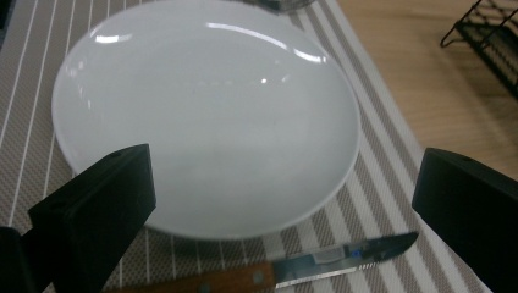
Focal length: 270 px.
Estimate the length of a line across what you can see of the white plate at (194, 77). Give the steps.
Actual size ≈ 19.5 cm
Edges: (53, 119), (358, 119)
Size in the image = 358 − 53 = 305 px
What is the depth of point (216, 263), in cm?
14.5
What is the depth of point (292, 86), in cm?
22.0
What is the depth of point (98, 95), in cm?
17.5
